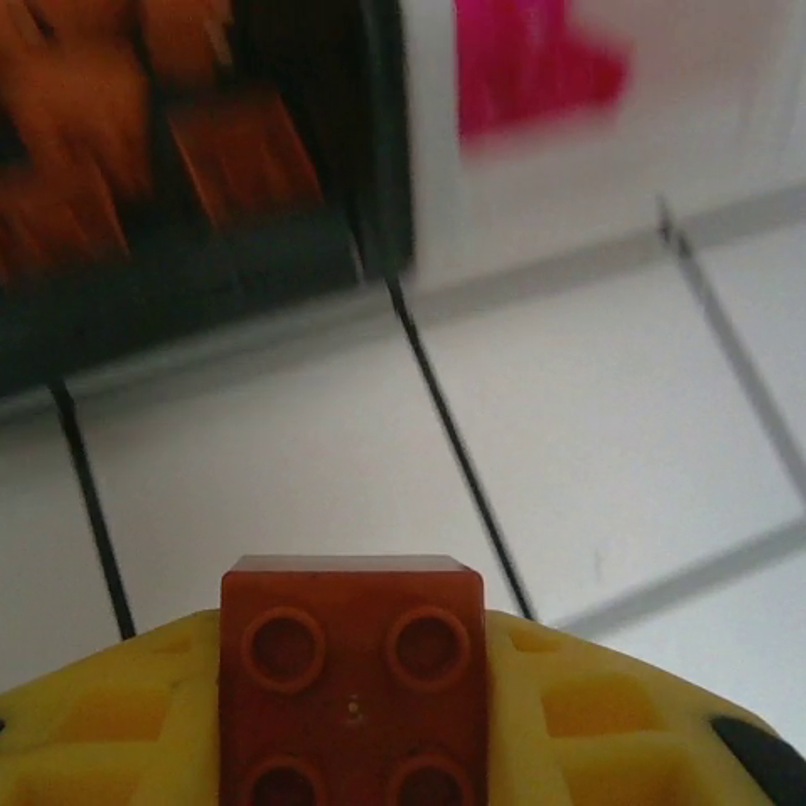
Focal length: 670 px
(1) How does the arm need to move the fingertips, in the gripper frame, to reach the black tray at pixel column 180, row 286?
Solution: Left: 3.5 centimetres, up: 3.0 centimetres, forward: 7.8 centimetres
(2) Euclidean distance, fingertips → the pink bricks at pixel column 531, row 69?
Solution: 18.5 centimetres
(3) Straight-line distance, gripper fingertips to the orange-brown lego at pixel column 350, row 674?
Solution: 2.3 centimetres
